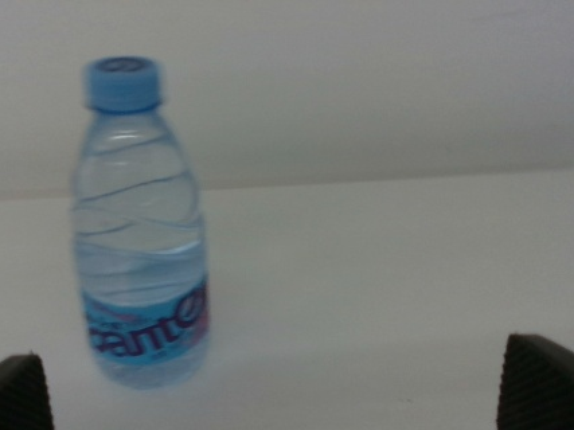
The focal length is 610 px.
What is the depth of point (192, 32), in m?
0.497
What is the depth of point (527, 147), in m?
0.598
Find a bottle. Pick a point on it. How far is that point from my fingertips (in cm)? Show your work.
Where the fingertips would meet: pixel (280, 408), depth ≈ 11.9 cm
Bottle: pixel (135, 212), depth ≈ 25.6 cm
Forward = object depth - fingertip depth = 25.6 - 11.9 = 13.7 cm
Right of the fingertips ≈ -5.3 cm
Down from the fingertips ≈ -4.6 cm
Straight-line distance = √(forward² + right² + down²) = √(13.7² + (-5.3)² + (-4.6)²) = 15.4 cm
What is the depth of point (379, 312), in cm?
38.2
